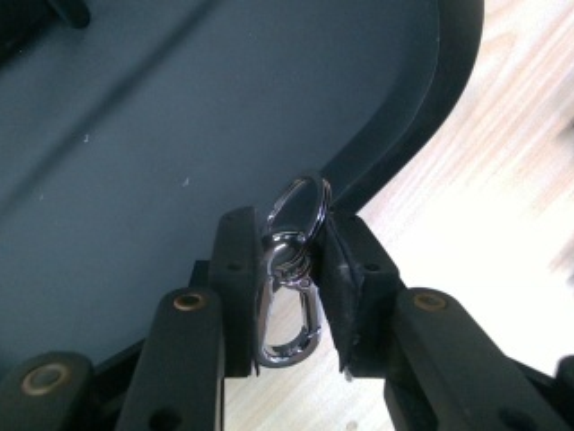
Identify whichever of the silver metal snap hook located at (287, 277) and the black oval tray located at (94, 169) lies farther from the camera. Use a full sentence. Of the silver metal snap hook located at (287, 277) and the black oval tray located at (94, 169), the more distant from the viewpoint is the black oval tray.
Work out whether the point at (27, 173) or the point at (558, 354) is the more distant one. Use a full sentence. Of the point at (27, 173) and the point at (558, 354), the more remote from the camera is the point at (558, 354).
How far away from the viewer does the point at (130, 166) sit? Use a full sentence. Along the camera's viewing axis, the point at (130, 166) is 17.2 centimeters out.
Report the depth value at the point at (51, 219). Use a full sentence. The distance from the camera to the point at (51, 219) is 16.6 centimeters.
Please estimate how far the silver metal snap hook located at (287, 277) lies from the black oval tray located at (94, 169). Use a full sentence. A string stretched from the silver metal snap hook located at (287, 277) to the black oval tray located at (94, 169) would measure 11.8 centimeters.
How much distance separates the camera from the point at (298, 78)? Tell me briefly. The point at (298, 78) sits 18.8 centimeters from the camera.
